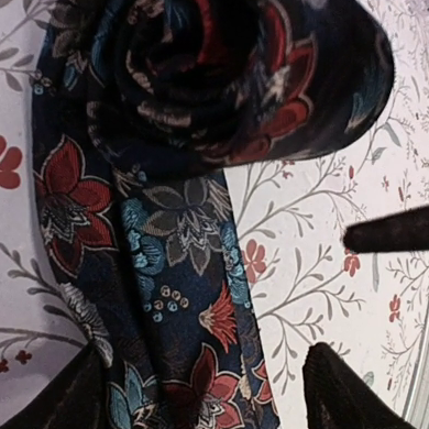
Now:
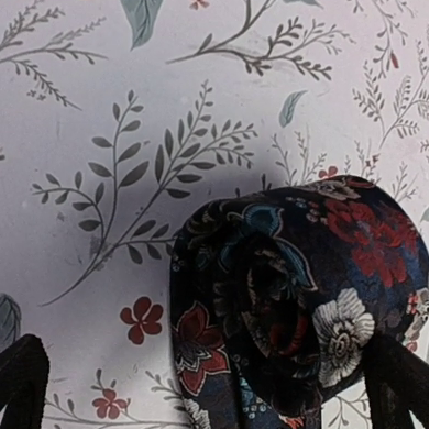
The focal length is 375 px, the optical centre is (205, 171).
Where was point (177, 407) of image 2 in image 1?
[49, 308]
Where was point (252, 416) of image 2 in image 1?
[158, 318]
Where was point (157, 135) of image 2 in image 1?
out of view
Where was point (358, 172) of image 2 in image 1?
hidden
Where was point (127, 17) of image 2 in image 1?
out of view
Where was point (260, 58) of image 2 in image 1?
out of view
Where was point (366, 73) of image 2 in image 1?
out of view
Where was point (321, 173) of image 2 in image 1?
hidden
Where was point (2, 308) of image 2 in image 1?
out of view
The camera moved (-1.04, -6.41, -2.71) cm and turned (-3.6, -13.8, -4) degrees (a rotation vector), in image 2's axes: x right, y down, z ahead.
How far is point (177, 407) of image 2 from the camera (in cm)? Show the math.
Same point in image 1: (49, 308)
Lens distortion: too large to triangulate
Depth by eye ≈ 12.8 cm
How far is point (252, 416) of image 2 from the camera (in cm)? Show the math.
Same point in image 1: (158, 318)
Lens distortion: too large to triangulate
Depth by eye ≈ 12.9 cm
